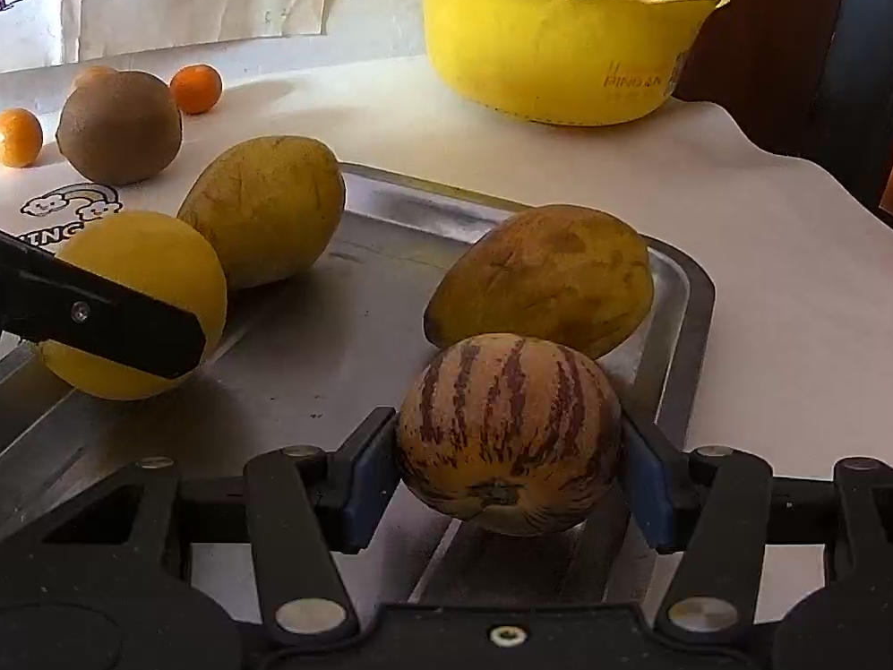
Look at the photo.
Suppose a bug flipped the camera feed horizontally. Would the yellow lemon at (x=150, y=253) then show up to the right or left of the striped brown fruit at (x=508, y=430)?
Right
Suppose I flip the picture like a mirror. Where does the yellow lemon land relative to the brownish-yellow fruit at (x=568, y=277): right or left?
Right
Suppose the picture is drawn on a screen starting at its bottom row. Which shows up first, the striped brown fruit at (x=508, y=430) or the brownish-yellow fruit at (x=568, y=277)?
The striped brown fruit
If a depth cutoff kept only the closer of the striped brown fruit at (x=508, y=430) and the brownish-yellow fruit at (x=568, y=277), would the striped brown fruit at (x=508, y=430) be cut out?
No
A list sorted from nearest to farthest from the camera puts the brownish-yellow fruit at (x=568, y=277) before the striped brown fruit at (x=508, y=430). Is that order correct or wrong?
Wrong
